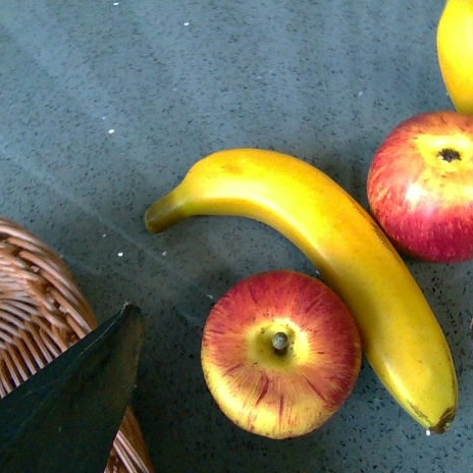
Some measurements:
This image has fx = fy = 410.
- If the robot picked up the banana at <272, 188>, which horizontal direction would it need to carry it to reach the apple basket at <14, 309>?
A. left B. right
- A. left
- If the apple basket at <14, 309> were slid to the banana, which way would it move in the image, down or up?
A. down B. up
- B. up
